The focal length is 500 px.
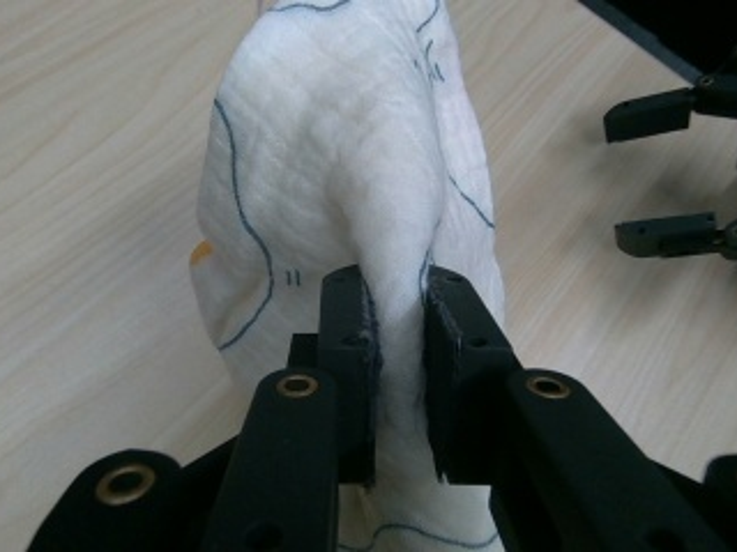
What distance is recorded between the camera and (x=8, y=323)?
19.5 cm

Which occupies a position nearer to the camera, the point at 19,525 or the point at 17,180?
the point at 19,525

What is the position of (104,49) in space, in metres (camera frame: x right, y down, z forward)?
(-0.138, -0.119, 0.253)

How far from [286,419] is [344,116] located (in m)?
0.07

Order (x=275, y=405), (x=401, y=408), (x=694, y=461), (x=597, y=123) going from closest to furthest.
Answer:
(x=275, y=405) < (x=401, y=408) < (x=694, y=461) < (x=597, y=123)

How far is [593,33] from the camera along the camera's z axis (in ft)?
1.12

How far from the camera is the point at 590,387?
24.3 cm

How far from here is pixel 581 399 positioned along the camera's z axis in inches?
2.77

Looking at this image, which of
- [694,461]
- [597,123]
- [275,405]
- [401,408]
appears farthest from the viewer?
[597,123]

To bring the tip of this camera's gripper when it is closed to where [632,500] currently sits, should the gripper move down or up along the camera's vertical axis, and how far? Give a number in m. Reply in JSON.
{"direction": "down", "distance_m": 0.017}

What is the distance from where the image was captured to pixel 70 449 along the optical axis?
0.602 ft

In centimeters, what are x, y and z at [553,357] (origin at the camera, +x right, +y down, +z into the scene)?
(8.9, 4.0, 24.5)

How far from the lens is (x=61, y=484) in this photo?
0.18 metres

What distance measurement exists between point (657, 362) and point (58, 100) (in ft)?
1.07

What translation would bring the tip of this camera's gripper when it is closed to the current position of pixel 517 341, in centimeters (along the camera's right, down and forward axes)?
(6.6, 2.5, 13.1)

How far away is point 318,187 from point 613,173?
247 millimetres

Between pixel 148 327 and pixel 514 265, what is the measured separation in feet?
0.59

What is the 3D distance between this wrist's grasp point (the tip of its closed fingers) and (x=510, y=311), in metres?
0.15

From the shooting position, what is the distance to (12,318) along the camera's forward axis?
7.72 inches

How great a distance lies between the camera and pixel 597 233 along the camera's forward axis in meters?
0.28

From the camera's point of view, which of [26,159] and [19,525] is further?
[26,159]

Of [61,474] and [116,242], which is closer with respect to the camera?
[61,474]

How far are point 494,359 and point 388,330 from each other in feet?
0.08

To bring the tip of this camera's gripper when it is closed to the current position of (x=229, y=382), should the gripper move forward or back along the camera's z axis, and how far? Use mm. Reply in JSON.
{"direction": "forward", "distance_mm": 93}

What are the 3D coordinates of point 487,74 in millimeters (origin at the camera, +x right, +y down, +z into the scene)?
(73, -124, 308)

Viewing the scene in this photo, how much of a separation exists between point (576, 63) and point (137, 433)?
33.1cm

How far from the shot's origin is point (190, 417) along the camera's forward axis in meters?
0.20
